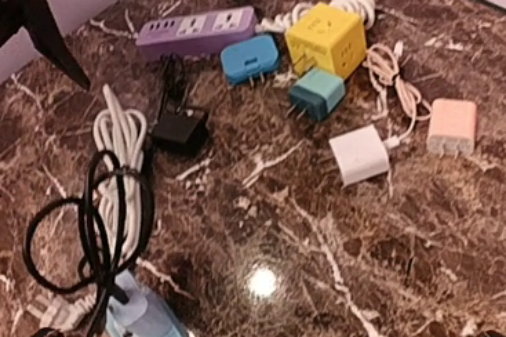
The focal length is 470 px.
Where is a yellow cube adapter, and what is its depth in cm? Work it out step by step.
Pixel: (328, 39)
Edge pixels: (285, 36), (366, 44)
Apparent size = sqrt((366 - 285)**2 + (44 - 36)**2) = 81 px
Physical size ~ 8.6 cm
Depth = focal length * physical size / apparent size = 470 * 8.6 / 81 = 49.9 cm
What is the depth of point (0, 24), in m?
0.289
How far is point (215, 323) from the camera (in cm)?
35.3
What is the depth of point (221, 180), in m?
0.450
